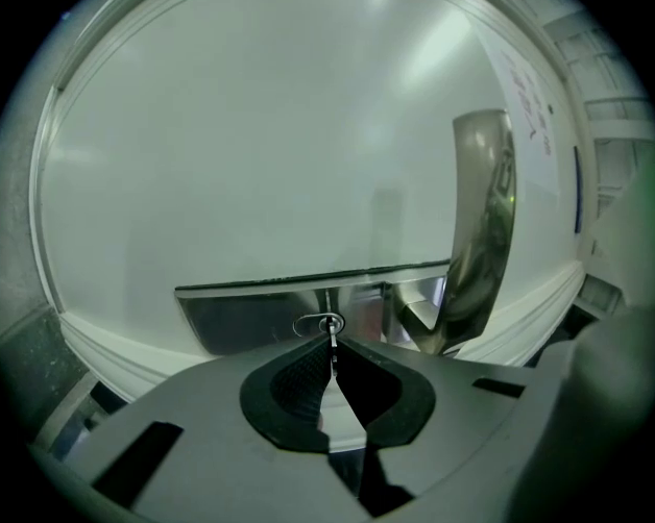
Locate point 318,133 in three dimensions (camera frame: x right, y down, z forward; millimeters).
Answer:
(-6, -81, 83)

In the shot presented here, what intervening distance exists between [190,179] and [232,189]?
0.118 feet

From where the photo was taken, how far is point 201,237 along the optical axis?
95 millimetres

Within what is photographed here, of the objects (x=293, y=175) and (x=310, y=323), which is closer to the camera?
(x=293, y=175)

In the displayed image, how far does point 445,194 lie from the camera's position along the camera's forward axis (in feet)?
0.325

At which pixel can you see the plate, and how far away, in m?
(255, 313), 0.107 m

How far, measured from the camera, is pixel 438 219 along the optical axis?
0.343 ft

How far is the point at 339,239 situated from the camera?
0.341 feet

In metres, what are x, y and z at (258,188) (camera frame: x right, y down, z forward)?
(-0.044, -0.047, 0.090)

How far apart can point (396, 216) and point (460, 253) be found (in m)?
0.052

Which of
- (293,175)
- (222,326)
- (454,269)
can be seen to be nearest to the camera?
(454,269)

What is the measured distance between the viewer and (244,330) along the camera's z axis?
122 millimetres

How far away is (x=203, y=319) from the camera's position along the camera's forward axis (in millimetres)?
108

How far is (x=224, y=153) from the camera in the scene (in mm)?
81

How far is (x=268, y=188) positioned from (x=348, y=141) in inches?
2.34

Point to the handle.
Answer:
(478, 235)

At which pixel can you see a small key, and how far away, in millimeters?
(332,327), 121 millimeters

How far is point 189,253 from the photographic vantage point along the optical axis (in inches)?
3.85

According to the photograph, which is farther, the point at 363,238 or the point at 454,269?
the point at 363,238

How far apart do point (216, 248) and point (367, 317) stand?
121mm
